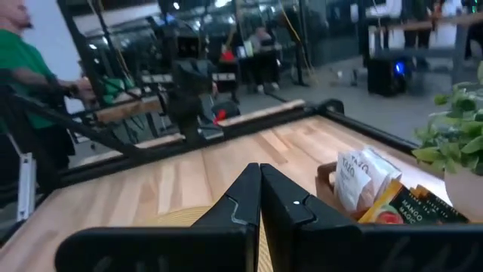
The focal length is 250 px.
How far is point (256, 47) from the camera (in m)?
4.577
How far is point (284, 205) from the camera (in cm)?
7.1
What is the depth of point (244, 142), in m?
0.642
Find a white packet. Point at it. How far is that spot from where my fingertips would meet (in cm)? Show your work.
Where the fingertips would meet: at (263, 175), depth ≈ 10.9 cm
White packet: at (352, 180), depth ≈ 28.6 cm
Ahead = object depth − fingertip depth = 28.6 − 10.9 = 17.7 cm
Right of the fingertips ≈ 12.2 cm
Down from the fingertips ≈ 3.6 cm
Total distance = √(ahead² + right² + down²) = √(17.7² + 12.2² + 3.6²) = 21.8 cm
